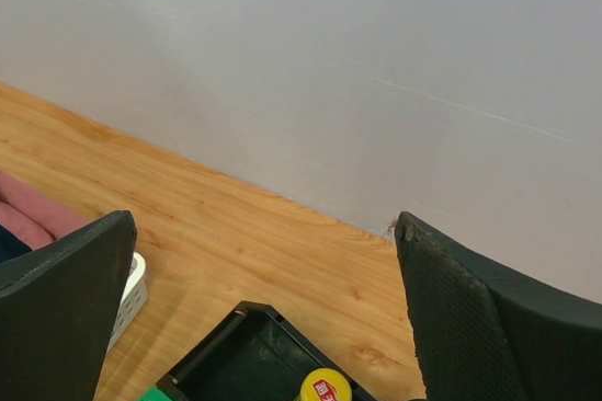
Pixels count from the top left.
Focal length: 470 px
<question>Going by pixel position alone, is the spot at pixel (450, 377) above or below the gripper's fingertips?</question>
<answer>Below.</answer>
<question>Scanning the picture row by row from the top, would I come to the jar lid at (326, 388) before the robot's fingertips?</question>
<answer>No.</answer>
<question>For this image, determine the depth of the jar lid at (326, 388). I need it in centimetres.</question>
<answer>Approx. 30.5 cm.</answer>
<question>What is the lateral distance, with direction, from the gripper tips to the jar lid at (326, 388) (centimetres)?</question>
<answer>Right: 3.7 cm.</answer>
